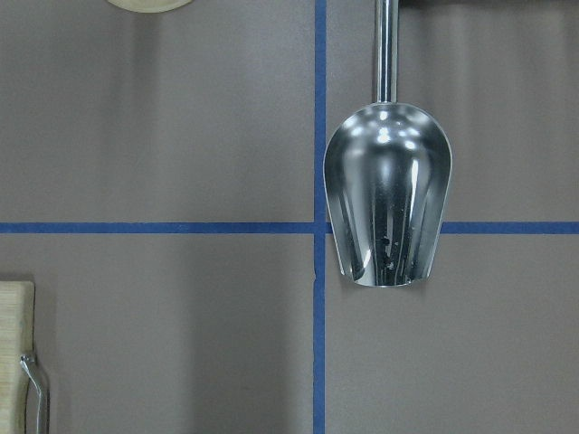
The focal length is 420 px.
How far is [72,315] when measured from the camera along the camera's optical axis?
378mm

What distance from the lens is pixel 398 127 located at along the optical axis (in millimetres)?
310

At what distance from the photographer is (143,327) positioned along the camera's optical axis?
14.64 inches

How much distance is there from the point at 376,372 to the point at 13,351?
12.41 inches

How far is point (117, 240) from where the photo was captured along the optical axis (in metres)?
0.379

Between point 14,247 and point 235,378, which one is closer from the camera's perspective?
point 235,378

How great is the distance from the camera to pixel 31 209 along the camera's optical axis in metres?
0.388

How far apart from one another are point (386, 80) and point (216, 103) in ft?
0.498

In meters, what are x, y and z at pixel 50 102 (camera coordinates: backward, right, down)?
(-0.393, -0.226, -0.106)

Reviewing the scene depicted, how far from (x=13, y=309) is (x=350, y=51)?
1.226 ft

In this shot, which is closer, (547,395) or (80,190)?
(547,395)

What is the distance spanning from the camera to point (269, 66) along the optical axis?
375 millimetres

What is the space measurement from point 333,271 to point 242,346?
0.103 m

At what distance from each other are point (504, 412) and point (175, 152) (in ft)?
1.166

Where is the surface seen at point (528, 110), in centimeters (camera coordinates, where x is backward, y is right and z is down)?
(-35.2, 20.1, -8.8)

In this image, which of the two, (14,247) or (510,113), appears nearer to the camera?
(510,113)

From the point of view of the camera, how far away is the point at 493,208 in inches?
13.78

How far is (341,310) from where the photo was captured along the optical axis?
0.357 metres

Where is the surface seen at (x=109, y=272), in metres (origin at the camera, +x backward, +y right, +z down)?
(-0.378, -0.164, 0.052)

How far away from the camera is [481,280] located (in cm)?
34.8

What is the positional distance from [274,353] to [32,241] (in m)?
0.246
